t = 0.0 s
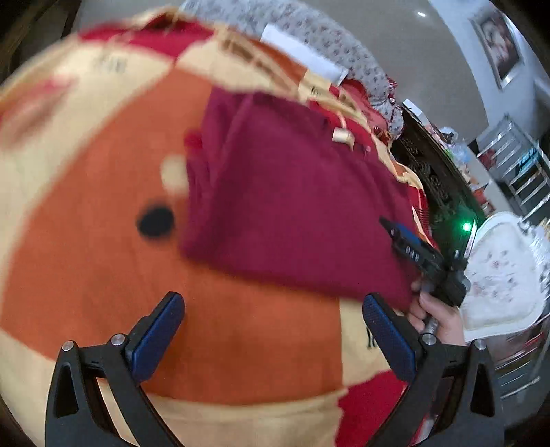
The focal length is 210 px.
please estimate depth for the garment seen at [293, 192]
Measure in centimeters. 20.7 cm.
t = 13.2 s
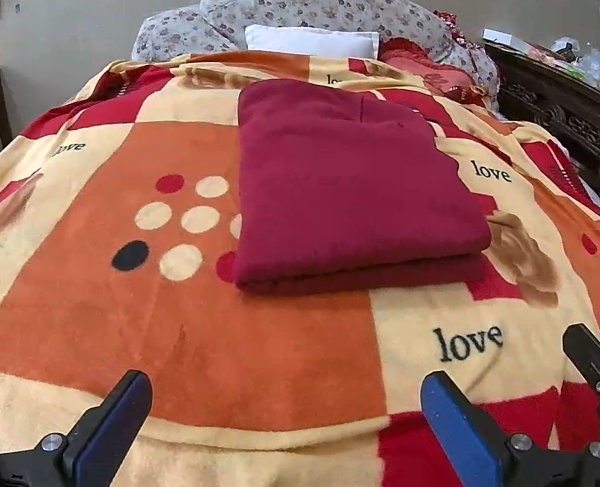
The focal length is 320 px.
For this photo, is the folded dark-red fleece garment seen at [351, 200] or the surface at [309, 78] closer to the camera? The folded dark-red fleece garment seen at [351, 200].
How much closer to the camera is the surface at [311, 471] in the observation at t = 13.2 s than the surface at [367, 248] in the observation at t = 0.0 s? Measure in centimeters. 12.5 cm.
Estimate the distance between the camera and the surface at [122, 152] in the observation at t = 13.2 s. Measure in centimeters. 31.0 cm.
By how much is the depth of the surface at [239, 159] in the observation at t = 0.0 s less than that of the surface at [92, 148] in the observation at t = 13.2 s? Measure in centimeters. 13.1 cm.
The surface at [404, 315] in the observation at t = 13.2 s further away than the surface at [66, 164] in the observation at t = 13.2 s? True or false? False.
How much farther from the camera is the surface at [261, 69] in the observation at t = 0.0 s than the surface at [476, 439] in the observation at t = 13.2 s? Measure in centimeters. 24.8 cm.
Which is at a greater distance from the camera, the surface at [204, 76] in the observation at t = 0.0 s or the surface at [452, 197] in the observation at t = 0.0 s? The surface at [452, 197] in the observation at t = 0.0 s.
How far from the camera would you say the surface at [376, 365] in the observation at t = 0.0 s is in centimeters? 16.9 cm.
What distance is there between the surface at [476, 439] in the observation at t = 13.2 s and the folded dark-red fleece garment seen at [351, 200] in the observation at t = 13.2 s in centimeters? 16.6 cm.
